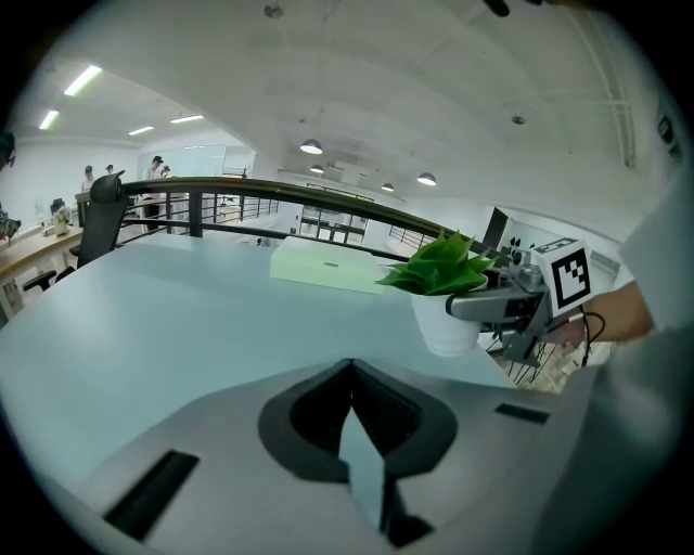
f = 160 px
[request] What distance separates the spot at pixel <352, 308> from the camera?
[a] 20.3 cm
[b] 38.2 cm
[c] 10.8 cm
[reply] b
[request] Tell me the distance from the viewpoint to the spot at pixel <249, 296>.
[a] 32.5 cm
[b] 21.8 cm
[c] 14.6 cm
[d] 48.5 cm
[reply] a
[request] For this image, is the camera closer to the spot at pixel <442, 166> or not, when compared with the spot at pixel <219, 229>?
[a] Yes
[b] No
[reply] b
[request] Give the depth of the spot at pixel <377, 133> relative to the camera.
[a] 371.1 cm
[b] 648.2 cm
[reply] a
